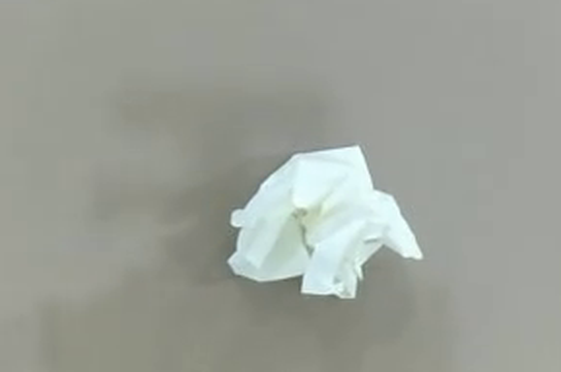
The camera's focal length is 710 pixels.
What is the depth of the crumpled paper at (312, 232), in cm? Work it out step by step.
Actual size ≈ 6.1 cm
Opposite edges: (239, 276), (382, 192)
Size in the image = √((382 − 239)² + (276 − 192)²) = 166 px
Depth = focal length × actual size ÷ size in the image = 710 × 6.1 ÷ 166 = 26.1 cm
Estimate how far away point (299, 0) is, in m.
0.270
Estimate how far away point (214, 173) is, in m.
0.265
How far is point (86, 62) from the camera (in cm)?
26.0
